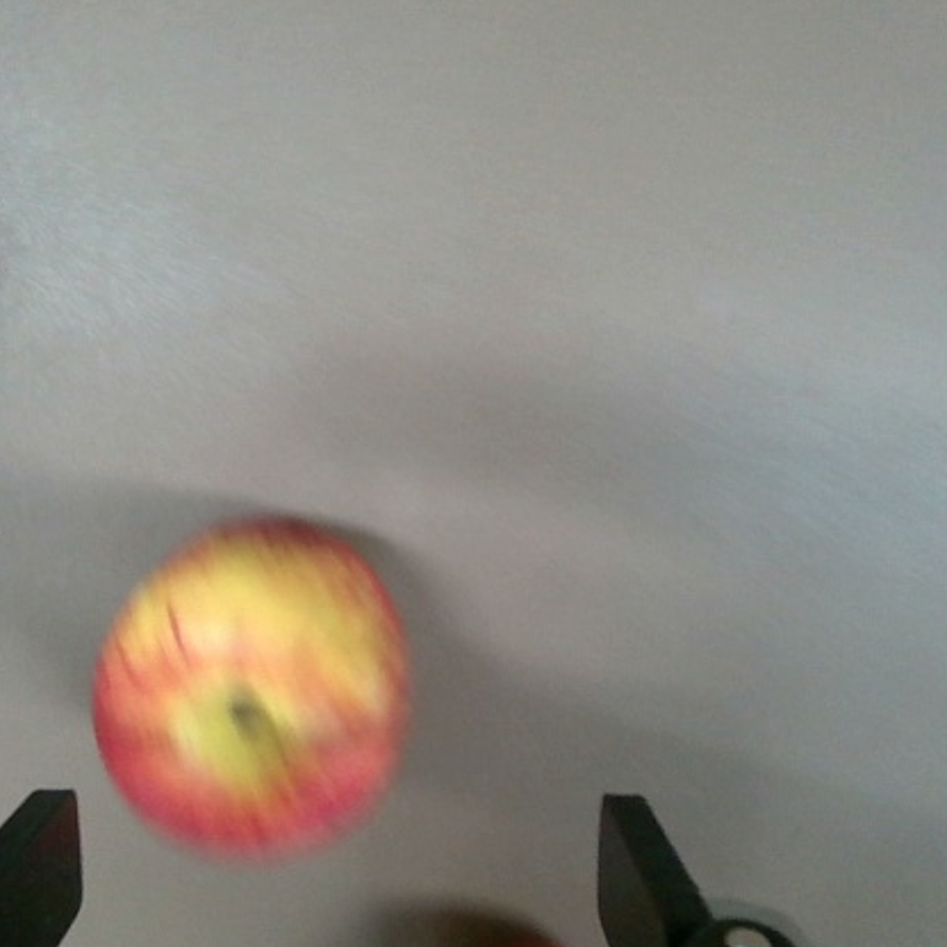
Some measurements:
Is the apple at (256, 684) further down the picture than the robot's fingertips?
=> No.
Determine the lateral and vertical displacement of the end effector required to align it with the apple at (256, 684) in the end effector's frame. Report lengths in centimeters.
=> It's 1.8 centimeters to the left and 2.5 centimeters up in the gripper's frame.
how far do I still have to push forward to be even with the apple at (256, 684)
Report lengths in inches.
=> Around 0.6 inches forward.
